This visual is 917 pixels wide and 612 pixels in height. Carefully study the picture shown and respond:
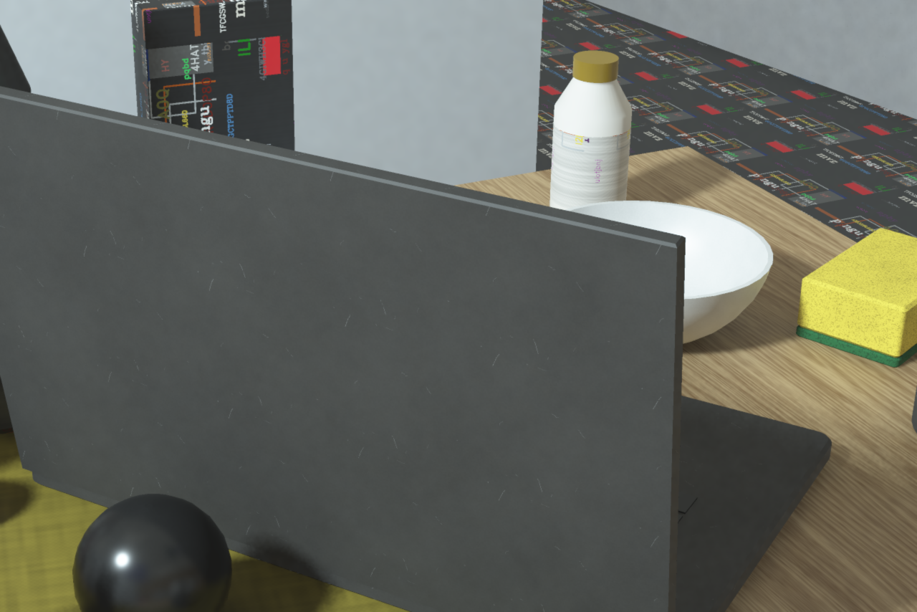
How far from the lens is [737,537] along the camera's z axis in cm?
79.6

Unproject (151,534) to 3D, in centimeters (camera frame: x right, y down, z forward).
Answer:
(-12.6, 9.4, 69.7)

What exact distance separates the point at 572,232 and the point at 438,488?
0.152 m

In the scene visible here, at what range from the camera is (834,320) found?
3.284 ft

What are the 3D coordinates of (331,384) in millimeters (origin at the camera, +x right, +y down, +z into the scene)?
(-53, 32, 706)

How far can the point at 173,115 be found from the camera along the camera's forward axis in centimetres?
107.3

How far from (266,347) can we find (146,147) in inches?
3.82

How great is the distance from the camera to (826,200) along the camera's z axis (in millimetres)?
3657

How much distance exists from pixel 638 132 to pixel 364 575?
3.337m

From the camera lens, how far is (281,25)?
1.077 m

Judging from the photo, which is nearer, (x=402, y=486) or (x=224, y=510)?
(x=402, y=486)

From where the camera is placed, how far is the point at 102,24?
132.6 cm

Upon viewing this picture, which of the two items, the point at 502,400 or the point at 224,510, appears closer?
the point at 502,400

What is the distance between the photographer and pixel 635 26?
189.49 inches

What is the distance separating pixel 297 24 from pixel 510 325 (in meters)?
0.812

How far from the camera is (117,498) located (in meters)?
0.820

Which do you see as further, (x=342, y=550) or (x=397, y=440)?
(x=342, y=550)

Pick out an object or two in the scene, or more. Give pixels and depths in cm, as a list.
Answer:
- bottle [591, 135]: 112.8 cm
- sponge [865, 299]: 98.3 cm
